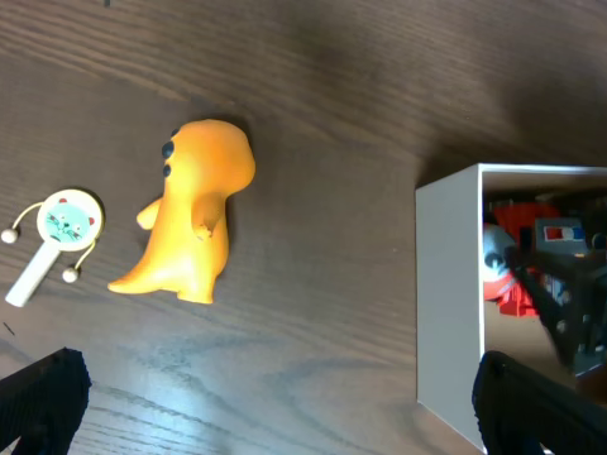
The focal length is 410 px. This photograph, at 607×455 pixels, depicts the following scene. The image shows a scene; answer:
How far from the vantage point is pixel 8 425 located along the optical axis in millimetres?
68

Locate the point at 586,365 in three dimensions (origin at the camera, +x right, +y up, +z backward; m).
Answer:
(0.151, -0.074, -0.229)

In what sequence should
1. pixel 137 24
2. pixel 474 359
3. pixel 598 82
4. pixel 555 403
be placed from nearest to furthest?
pixel 555 403
pixel 474 359
pixel 137 24
pixel 598 82

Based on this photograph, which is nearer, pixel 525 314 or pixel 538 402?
pixel 538 402

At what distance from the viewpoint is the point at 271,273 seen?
1.149 ft

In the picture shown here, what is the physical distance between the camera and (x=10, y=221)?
320 millimetres

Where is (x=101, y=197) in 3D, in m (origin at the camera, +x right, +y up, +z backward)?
(-0.169, 0.025, -0.333)

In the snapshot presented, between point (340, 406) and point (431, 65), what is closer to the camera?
point (340, 406)

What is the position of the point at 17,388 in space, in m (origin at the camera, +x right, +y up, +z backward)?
(-0.052, -0.029, -0.071)

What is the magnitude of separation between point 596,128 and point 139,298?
45.1cm

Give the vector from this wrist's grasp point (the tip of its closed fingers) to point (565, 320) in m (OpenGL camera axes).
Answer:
(0.154, -0.018, -0.144)

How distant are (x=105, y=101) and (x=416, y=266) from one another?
305 mm

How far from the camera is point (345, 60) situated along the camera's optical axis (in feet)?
1.237

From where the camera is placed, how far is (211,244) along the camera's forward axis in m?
0.284

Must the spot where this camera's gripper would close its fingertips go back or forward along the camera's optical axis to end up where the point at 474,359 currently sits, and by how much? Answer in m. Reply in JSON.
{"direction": "forward", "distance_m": 0.181}

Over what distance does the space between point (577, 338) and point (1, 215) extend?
1.342 ft

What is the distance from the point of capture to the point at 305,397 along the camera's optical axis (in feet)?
1.138

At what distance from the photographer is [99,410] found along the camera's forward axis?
320mm

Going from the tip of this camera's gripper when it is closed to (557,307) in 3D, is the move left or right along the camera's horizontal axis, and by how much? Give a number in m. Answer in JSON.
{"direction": "right", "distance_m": 0.155}

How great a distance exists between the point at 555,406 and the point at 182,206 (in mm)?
253

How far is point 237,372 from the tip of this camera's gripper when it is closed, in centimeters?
26.4

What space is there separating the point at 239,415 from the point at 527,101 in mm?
388

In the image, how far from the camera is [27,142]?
12.86 inches

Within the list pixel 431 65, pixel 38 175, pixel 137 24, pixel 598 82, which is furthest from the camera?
pixel 598 82

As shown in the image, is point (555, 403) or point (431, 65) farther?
point (431, 65)

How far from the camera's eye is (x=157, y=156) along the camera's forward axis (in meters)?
0.343

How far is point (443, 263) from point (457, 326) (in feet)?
0.160
